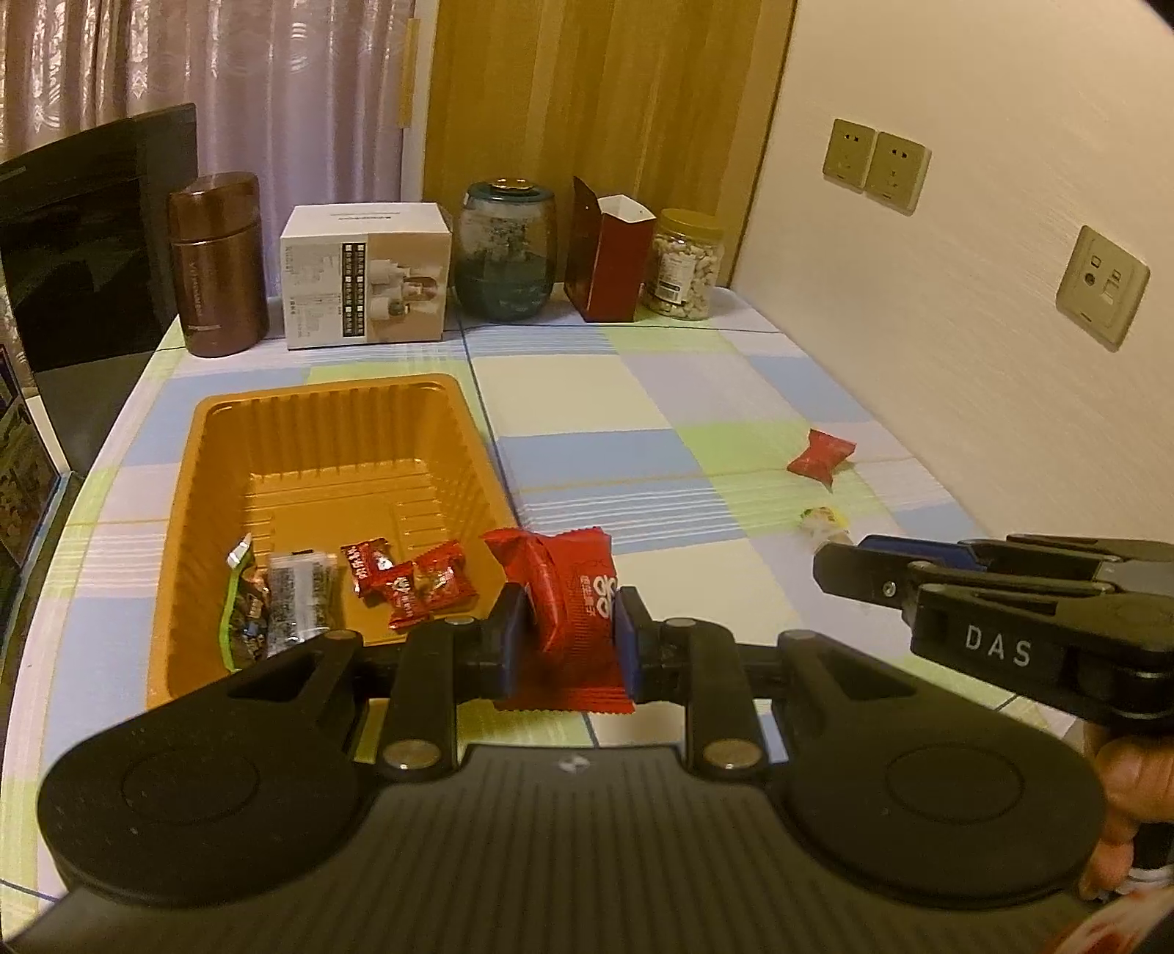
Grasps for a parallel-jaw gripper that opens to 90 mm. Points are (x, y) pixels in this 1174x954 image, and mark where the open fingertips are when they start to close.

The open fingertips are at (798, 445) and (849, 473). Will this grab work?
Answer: Yes

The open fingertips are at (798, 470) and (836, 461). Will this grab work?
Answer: No

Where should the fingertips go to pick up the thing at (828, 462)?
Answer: [[795, 450], [845, 478]]

